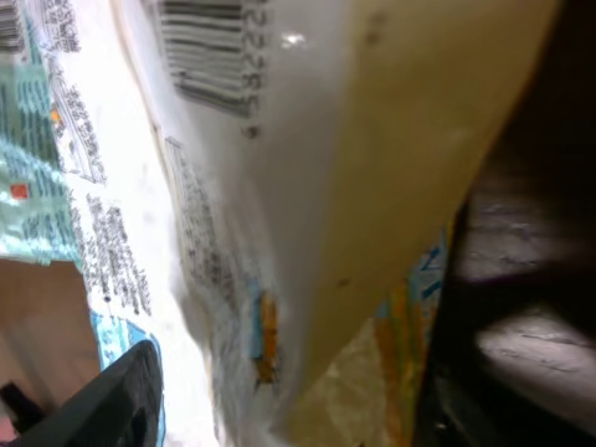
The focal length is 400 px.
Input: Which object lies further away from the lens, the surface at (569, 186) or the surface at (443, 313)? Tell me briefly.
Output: My answer is the surface at (443, 313).
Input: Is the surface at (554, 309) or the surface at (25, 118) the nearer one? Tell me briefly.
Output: The surface at (554, 309) sits closer.
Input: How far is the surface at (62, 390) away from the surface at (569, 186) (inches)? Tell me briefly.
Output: Somewhere around 16.6 inches.
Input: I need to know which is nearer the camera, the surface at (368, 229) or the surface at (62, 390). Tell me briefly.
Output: It looks like the surface at (368, 229) is nearer.
